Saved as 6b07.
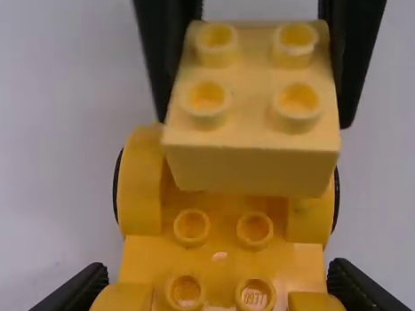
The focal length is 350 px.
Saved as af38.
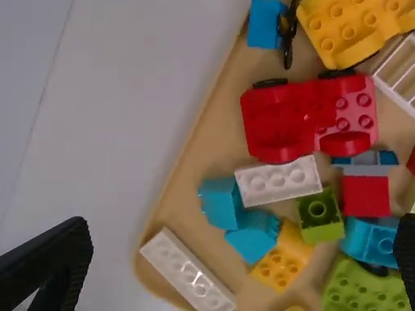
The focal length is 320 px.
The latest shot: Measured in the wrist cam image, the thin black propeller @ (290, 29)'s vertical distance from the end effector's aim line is 29 mm up.
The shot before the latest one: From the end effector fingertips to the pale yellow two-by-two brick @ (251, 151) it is 48 mm.
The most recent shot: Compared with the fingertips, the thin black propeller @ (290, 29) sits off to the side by 34 mm to the right.
